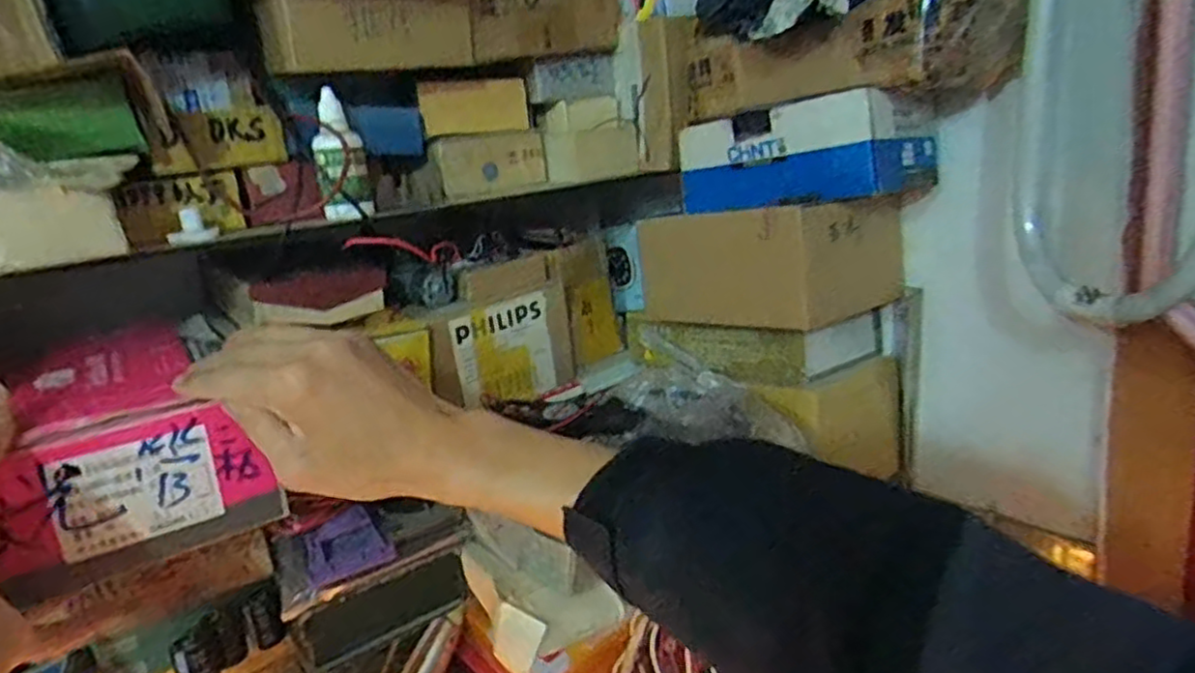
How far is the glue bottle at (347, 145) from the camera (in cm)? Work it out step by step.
Edge pixels: (324, 85), (352, 220)
Physical size ≈ 10.0 cm
Size in pixels = sqrt((352 - 324)^2 + (220 - 85)^2) = 138 px
Focal length ≈ 700 px
Distance from the camera = focal length * physical size / size in pixels = 700 * 10.0 / 138 = 50.7 cm
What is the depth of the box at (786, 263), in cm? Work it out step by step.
Edge pixels: (643, 280), (903, 259)
Physical size ≈ 23.1 cm
Size in pixels = sqrt((903 - 643)^2 + (280 - 259)^2) = 261 px
Distance from the camera = focal length * physical size / size in pixels = 700 * 23.1 / 261 = 62.0 cm
